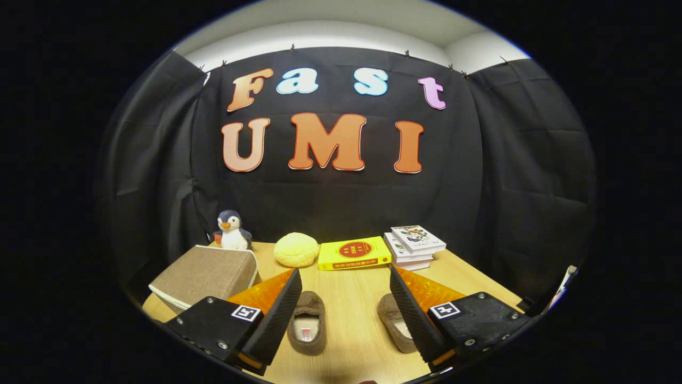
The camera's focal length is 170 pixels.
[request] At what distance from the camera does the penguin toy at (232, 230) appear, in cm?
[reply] 58.2 centimetres
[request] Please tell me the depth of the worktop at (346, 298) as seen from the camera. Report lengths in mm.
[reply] 438 millimetres
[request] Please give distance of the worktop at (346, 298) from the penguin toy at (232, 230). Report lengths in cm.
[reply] 51.6 centimetres
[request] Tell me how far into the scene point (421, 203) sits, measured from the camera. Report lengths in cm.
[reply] 90.6 centimetres
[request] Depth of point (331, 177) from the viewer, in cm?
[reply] 84.2 centimetres
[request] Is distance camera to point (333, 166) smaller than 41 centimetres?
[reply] No
